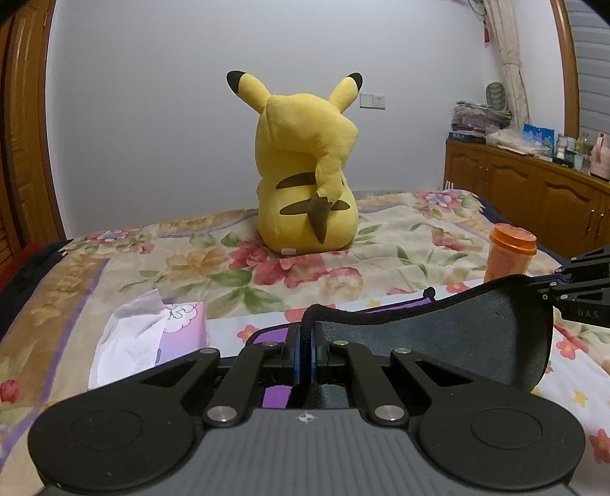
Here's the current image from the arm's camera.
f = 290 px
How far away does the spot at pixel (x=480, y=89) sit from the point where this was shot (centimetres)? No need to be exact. About 153 cm from the camera.
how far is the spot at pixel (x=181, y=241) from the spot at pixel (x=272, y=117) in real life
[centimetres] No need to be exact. Straight line: 41 cm.
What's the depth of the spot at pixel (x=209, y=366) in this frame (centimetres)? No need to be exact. I'd say 8 cm.
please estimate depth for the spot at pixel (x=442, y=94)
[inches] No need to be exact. I'd say 60 in.
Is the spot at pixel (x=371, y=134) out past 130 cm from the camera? yes
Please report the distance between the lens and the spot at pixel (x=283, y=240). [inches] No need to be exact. Estimated at 24 in.
